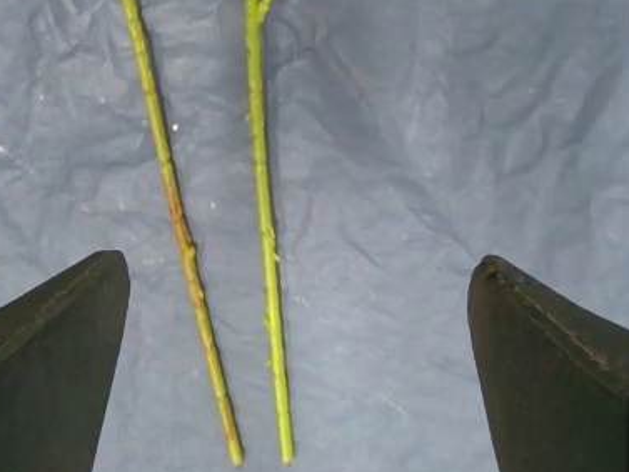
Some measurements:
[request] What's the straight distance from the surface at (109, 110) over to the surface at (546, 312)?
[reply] 205 mm
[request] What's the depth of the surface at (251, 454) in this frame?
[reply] 303 mm
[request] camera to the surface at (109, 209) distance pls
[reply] 280 mm
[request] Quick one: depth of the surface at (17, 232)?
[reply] 287 mm
